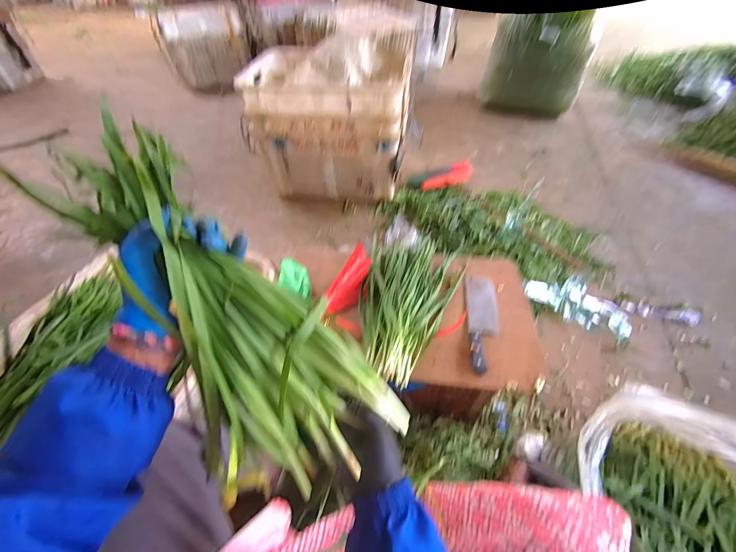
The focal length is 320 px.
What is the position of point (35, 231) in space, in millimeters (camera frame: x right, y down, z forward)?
(-1463, -198, 1399)

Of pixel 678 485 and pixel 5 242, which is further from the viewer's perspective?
pixel 5 242

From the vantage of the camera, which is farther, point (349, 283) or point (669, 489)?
point (349, 283)

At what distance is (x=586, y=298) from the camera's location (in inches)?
43.74

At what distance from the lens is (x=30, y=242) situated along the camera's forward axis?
4.597 feet

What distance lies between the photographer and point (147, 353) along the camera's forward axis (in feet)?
0.926

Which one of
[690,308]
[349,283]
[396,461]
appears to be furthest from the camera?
[690,308]

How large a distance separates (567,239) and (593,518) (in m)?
1.142

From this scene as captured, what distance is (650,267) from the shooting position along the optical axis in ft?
3.916

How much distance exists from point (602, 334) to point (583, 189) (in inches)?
32.36

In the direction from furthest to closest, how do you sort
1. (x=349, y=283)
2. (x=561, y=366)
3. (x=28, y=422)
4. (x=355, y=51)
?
(x=355, y=51) > (x=561, y=366) > (x=349, y=283) > (x=28, y=422)

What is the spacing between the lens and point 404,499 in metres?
0.334

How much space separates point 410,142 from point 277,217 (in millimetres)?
737

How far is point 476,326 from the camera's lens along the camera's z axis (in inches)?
27.93

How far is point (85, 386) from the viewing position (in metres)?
0.256

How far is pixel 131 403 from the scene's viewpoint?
269mm

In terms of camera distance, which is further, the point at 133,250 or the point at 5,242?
the point at 5,242

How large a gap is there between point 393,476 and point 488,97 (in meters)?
2.314

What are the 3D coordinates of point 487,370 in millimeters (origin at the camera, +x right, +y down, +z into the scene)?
(244, 192, 652)

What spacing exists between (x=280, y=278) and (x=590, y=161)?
1.704 meters

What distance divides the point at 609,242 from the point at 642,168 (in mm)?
658

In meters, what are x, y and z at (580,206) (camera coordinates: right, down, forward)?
(0.977, -0.318, 1.468)

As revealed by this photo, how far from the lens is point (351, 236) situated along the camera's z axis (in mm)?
1396
